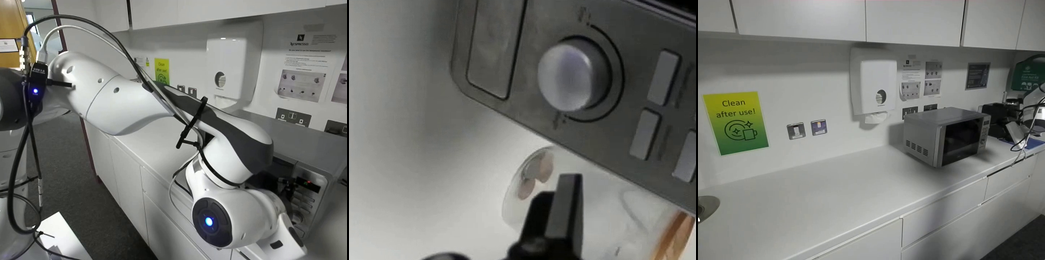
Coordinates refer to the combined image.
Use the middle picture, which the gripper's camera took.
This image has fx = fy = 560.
the round knob seen at 570,77 camera depth ... 237 millimeters
pixel 559,187 camera depth ... 150 millimeters
the flat key seen at 497,32 camera depth ... 269 millimeters
pixel 452,214 camera depth ... 388 millimeters
pixel 443,151 camera depth ... 347 millimeters
